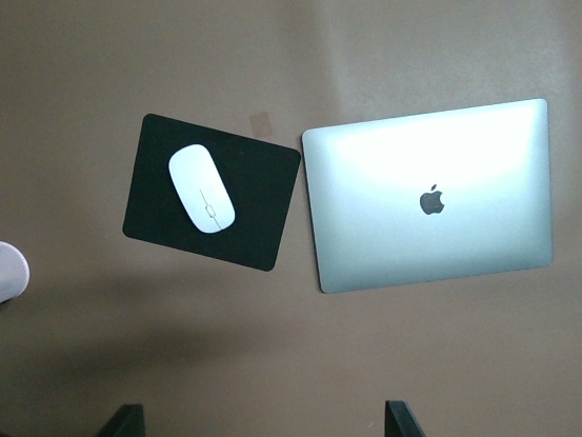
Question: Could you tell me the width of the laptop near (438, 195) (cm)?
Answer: 20.9 cm

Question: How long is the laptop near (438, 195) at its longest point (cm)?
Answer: 30.3 cm

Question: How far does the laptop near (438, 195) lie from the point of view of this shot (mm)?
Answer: 514 mm

